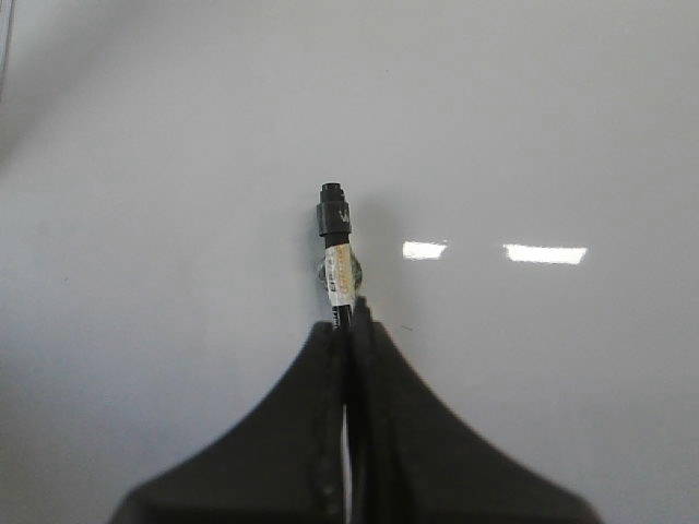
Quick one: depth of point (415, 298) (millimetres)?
368 millimetres
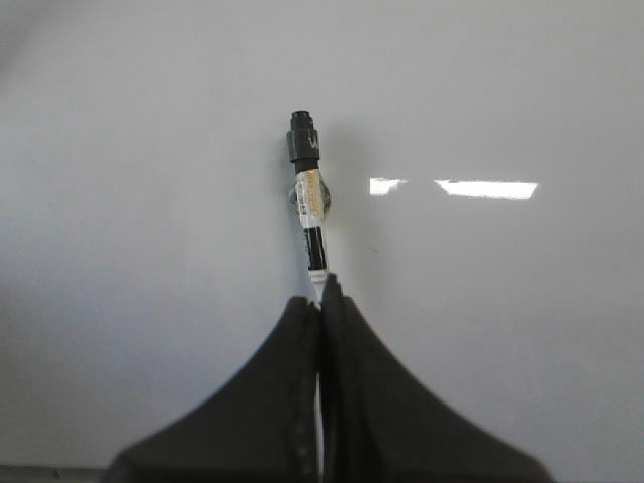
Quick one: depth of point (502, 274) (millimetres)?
356 millimetres
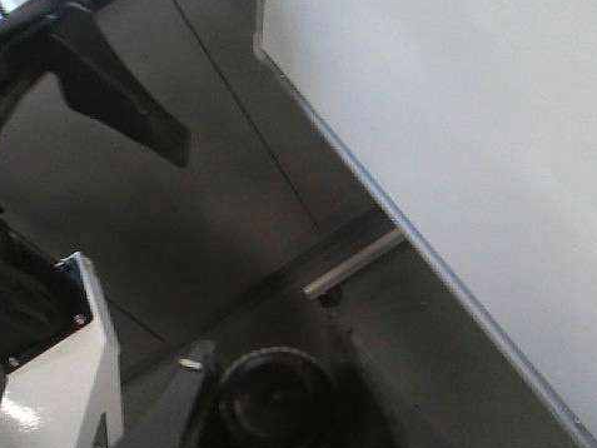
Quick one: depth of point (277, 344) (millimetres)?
1314 millimetres
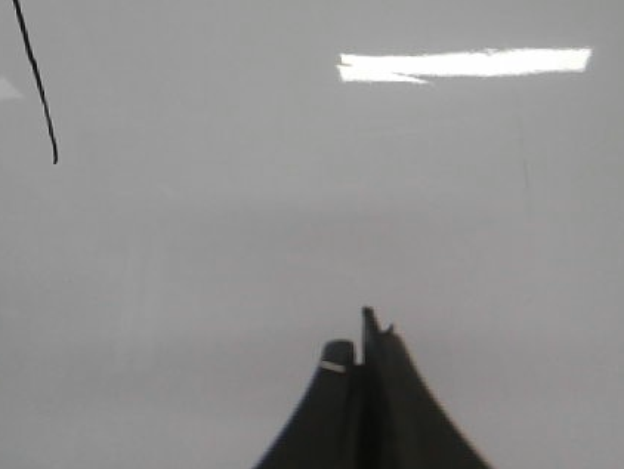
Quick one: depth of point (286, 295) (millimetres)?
358 millimetres
